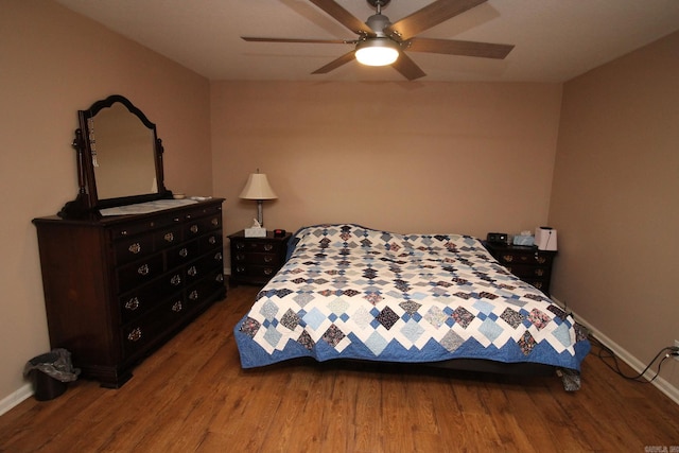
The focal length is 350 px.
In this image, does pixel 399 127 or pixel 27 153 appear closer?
pixel 27 153

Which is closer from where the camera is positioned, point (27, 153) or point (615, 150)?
point (27, 153)

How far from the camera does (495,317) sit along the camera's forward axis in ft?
7.07

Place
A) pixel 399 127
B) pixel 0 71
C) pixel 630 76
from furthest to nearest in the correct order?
pixel 399 127, pixel 630 76, pixel 0 71

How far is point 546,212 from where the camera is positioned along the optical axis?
13.0 ft

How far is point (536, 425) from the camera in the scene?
1.98m

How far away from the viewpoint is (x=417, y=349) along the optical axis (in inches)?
85.7

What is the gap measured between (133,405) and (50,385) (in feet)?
1.65

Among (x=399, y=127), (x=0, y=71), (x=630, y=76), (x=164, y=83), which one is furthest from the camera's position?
(x=399, y=127)

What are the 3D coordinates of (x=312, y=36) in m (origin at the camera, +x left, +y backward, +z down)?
(0.20, -2.63, -1.42)

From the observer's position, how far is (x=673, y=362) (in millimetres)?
2277

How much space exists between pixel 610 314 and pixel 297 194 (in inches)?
128

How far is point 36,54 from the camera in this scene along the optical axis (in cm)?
207

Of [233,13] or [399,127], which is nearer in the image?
[233,13]

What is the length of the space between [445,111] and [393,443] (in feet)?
10.9

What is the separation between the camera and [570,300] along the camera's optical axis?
3475 millimetres

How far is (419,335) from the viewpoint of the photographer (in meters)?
2.18

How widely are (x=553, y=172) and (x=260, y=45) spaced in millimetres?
3300

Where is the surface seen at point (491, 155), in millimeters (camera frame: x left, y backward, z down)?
(-1709, -3949, -798)

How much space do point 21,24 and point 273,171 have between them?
249 cm

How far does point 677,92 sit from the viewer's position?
7.73ft

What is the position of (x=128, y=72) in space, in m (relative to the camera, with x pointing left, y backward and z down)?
(1.68, -2.80, -1.23)

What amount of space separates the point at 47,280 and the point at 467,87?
4.08m
